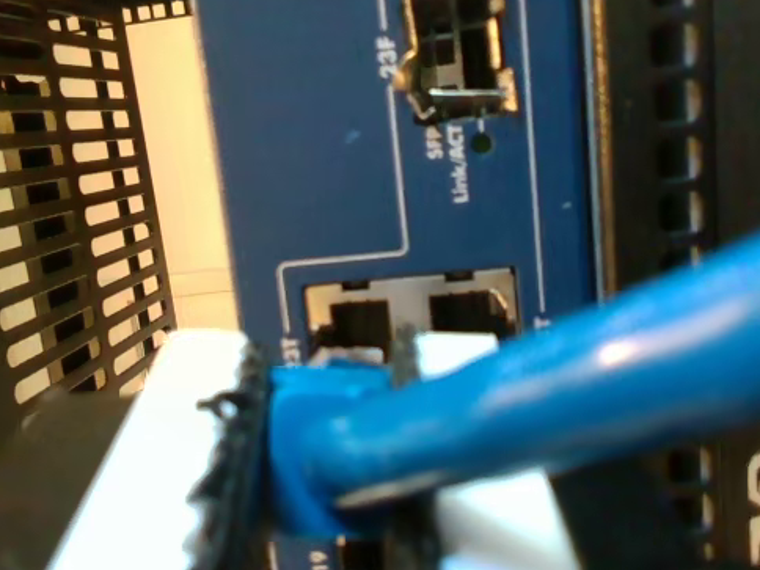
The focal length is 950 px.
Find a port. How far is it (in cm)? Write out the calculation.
Position in the image: (456, 76)
Edges: (404, 58), (503, 45)
Apparent span = √((503 − 404)² + (58 − 45)²) = 100 px
Physical span ≈ 1.1 cm
Distance = focal length × physical span ÷ apparent span = 950 × 1.1 ÷ 100 = 10.4 cm
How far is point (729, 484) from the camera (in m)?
0.108
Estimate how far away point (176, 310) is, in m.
0.560
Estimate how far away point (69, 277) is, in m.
0.424
